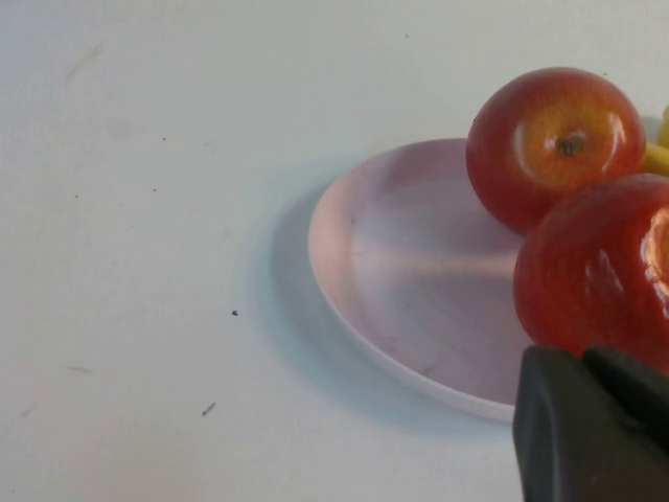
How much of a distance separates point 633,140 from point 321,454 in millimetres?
183

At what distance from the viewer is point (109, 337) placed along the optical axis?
0.272 m

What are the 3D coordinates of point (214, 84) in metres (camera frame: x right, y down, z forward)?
(-0.081, -0.123, 0.445)

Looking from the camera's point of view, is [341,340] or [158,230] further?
[158,230]

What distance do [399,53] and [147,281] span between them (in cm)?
29.0

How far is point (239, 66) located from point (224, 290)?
233 mm

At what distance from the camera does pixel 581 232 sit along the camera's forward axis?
226mm

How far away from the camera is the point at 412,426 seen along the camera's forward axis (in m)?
0.240

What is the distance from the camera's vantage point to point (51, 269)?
0.992 feet

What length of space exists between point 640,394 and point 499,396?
16.5 centimetres

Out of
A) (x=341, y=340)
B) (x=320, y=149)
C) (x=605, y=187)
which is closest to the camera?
(x=605, y=187)

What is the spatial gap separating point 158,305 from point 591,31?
0.429m

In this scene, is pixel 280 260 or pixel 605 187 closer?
pixel 605 187

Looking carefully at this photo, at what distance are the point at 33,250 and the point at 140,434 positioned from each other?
12.7 cm

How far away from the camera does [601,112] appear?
267 mm

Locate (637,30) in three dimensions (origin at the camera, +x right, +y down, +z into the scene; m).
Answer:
(0.254, -0.190, 0.527)

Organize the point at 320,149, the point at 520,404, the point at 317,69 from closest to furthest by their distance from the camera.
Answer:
the point at 520,404 → the point at 320,149 → the point at 317,69

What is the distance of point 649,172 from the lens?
0.329m

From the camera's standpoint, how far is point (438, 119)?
41.3 centimetres

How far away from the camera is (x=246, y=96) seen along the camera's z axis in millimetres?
432

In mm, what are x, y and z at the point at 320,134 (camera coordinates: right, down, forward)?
(-6, -79, 397)

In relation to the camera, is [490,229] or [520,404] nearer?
[520,404]

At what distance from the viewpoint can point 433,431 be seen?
239mm
